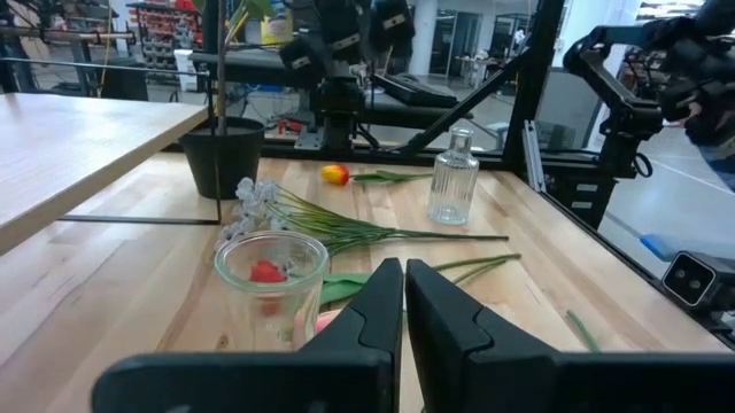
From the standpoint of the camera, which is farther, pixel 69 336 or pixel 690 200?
pixel 690 200

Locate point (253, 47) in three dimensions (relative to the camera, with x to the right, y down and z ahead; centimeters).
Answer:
(-37.1, -51.3, 116.8)

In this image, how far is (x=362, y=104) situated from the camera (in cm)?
71.0

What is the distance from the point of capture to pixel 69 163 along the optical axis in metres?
0.220

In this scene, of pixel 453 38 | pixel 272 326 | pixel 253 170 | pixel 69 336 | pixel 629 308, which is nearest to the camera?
pixel 272 326

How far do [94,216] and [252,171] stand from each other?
7.84 inches

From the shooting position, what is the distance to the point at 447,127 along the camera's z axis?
0.743 metres

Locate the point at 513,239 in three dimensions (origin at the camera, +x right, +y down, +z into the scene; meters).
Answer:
(0.189, 0.039, 0.490)

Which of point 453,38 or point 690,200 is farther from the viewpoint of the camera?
point 453,38

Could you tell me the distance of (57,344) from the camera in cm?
27.5

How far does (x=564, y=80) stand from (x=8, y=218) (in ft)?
8.262

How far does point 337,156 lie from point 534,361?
694mm

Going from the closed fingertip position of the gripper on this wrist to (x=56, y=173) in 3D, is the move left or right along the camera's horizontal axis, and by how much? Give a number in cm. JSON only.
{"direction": "left", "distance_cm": 18.5}

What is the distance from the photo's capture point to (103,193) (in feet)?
1.649

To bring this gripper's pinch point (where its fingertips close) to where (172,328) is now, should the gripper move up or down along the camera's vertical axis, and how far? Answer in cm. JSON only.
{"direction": "down", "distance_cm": 7.7}

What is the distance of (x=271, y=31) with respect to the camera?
1160 mm

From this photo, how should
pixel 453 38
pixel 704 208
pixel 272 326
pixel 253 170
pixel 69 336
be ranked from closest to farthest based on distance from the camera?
1. pixel 272 326
2. pixel 69 336
3. pixel 253 170
4. pixel 704 208
5. pixel 453 38

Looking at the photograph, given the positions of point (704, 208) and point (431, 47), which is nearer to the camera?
point (704, 208)

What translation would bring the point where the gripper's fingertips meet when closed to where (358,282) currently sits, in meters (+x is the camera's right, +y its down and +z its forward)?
(-0.022, 0.052, 0.254)

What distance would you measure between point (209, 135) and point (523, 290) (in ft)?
1.371

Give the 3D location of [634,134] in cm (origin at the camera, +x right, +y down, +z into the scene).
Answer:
(52.5, -15.0, 73.3)

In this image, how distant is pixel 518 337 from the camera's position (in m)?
0.062

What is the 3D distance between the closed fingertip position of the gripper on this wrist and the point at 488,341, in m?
0.050

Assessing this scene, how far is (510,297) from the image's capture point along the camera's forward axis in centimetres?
37.4

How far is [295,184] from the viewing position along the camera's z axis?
1.959 ft

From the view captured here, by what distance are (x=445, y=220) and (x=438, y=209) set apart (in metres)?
0.019

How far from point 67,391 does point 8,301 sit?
0.130m
